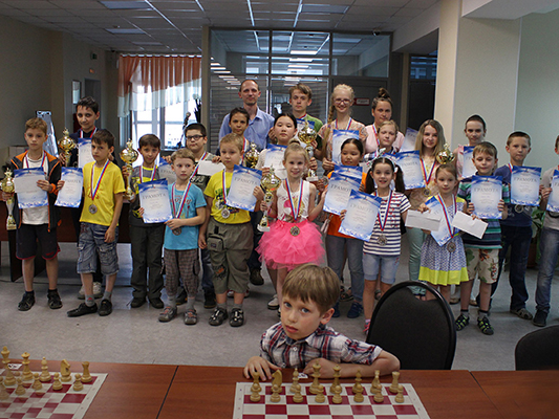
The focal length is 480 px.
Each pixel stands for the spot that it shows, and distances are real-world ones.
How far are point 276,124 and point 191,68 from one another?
970 cm

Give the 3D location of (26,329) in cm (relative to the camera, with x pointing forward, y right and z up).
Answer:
(343, -176, -84)

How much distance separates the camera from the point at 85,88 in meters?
11.5

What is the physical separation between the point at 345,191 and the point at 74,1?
624 centimetres

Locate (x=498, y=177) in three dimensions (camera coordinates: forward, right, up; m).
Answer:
(3.37, 1.55, 0.23)

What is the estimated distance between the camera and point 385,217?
10.8ft

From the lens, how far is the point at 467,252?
11.7 ft

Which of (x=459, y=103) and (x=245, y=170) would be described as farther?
(x=459, y=103)

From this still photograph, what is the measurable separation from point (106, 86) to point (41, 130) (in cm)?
969

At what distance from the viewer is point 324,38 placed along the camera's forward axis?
9.19m

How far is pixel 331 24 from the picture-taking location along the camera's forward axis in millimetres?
8562

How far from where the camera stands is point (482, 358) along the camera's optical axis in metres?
3.07

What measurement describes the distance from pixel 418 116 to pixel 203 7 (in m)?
4.51

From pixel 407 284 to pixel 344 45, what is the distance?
8.29 meters

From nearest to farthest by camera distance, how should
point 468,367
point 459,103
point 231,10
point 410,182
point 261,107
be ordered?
1. point 468,367
2. point 410,182
3. point 459,103
4. point 231,10
5. point 261,107

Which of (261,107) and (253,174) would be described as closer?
(253,174)

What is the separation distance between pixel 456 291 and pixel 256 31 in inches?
260

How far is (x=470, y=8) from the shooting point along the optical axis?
5.61 metres

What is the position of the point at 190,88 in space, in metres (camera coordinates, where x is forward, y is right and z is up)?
(12.69, -2.32, 3.16)

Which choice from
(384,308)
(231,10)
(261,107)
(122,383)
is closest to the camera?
(122,383)

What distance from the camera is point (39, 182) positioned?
357cm

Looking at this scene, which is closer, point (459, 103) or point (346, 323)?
point (346, 323)

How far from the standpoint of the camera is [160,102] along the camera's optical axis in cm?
1269
